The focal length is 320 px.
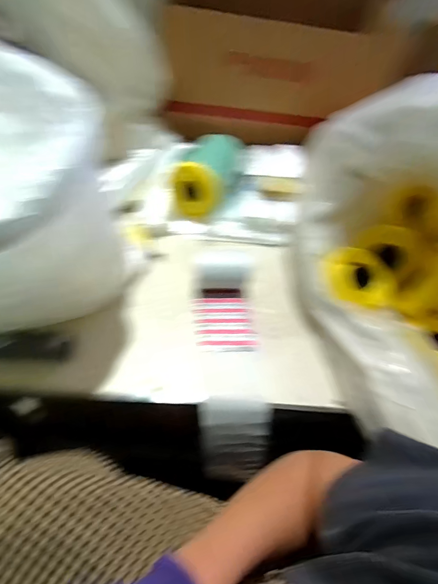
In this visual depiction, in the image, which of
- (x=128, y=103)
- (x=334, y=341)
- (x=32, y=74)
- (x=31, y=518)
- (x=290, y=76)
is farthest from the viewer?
(x=290, y=76)

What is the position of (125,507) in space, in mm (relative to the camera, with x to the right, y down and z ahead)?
(-115, 265, 363)

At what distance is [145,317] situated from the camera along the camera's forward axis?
62.2 cm

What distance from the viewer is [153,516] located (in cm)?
36.9

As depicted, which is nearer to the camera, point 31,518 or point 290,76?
point 31,518

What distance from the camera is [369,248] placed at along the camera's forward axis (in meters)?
0.721

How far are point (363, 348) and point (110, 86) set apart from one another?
828 millimetres

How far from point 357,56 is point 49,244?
115.7cm

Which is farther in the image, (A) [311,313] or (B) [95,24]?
(B) [95,24]

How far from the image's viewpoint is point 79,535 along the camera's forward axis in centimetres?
33.2

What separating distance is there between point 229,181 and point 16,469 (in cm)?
77.9

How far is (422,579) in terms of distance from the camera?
156 millimetres

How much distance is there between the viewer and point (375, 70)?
1.066 meters

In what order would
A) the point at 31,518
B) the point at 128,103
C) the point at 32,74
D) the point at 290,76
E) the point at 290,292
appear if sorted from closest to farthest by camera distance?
1. the point at 31,518
2. the point at 32,74
3. the point at 290,292
4. the point at 128,103
5. the point at 290,76

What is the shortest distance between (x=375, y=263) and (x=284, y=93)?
969mm

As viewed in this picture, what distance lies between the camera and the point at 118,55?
2.565 ft

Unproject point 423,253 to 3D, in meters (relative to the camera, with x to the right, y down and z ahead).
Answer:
(0.393, -0.070, 0.642)

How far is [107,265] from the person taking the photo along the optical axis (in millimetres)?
564

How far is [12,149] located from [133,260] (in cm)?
29.5

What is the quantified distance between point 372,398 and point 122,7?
94.7cm

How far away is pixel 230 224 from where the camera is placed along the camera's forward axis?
0.824 metres

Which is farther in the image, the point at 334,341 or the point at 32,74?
the point at 334,341

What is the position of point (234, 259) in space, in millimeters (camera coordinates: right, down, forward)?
(30, -64, 665)
